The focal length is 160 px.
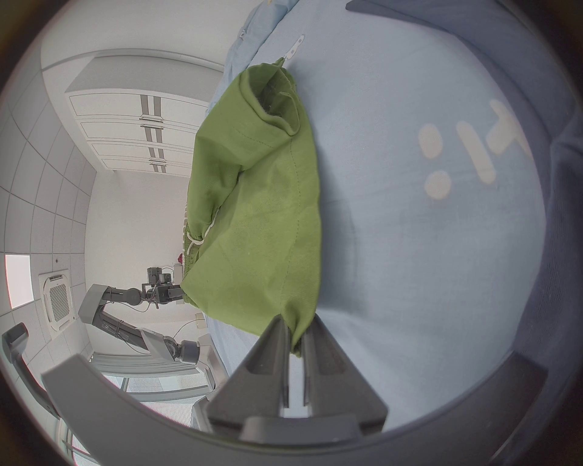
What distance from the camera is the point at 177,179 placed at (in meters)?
2.13

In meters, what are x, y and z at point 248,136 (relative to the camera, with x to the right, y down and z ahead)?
(-0.033, -0.077, 0.111)

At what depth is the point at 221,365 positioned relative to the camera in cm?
34.8

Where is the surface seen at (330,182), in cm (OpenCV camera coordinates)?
(2.3, -2.9, 8.7)

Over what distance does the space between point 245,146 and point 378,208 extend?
0.12m

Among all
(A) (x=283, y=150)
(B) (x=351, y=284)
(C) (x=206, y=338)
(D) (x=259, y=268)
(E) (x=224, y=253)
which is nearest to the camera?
(B) (x=351, y=284)

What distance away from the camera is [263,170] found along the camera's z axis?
0.14m

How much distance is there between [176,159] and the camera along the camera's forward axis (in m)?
1.64

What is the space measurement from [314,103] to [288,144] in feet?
0.13

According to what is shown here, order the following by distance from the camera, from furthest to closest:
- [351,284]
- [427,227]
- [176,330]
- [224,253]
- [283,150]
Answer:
[176,330] > [224,253] > [283,150] > [351,284] > [427,227]

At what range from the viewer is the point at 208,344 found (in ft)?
1.45

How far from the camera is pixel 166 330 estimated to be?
91.61 inches

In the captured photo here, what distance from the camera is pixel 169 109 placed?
2.946 ft

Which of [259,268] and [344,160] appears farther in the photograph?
[259,268]

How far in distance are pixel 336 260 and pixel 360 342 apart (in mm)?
44

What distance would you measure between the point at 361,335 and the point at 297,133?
134 millimetres

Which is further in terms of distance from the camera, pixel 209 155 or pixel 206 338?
pixel 206 338

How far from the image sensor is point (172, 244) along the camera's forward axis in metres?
2.56

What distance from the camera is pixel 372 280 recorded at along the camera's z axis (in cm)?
6.4

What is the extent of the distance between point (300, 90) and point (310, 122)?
2.16 inches

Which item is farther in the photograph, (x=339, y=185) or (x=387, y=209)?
(x=339, y=185)

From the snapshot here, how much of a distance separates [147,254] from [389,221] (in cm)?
358.1

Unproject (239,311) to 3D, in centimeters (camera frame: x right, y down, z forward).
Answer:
(-5.3, 8.1, 14.8)
